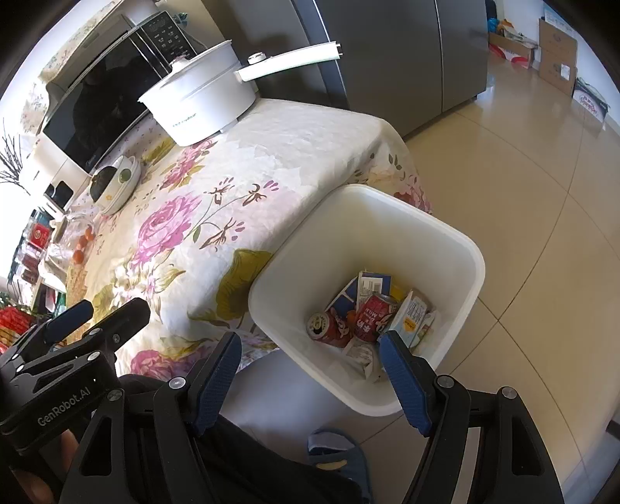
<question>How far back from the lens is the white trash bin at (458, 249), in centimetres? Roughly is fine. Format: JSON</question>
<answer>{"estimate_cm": 24}</answer>
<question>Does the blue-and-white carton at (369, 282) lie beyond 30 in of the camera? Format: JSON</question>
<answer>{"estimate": false}</answer>
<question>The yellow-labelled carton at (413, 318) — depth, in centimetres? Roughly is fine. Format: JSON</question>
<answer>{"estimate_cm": 39}</answer>
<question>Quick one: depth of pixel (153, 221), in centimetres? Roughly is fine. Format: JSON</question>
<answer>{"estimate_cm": 35}</answer>
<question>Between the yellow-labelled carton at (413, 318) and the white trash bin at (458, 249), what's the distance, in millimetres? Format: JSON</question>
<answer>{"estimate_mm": 182}</answer>
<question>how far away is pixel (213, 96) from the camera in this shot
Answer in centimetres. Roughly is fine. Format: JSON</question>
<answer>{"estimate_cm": 33}</answer>
